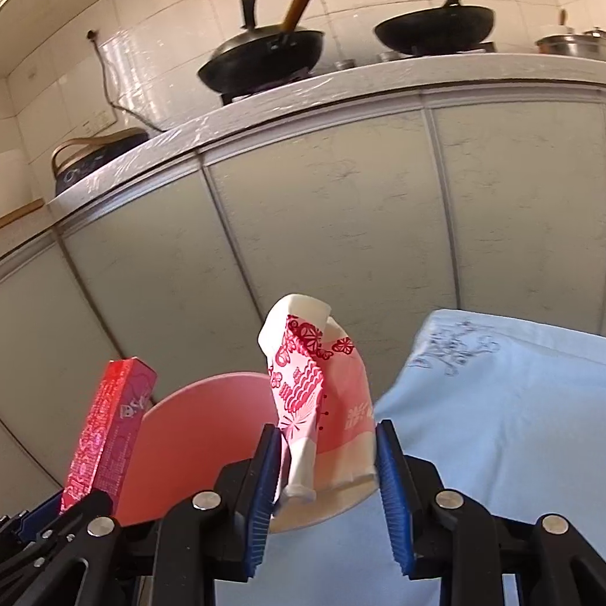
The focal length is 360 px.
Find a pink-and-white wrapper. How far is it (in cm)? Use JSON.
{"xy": [317, 372], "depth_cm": 11.9}
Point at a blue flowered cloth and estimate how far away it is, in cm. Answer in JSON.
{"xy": [560, 414], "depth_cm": 23.5}
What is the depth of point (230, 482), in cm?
8.8
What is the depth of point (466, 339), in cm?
31.5
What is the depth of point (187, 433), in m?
0.394
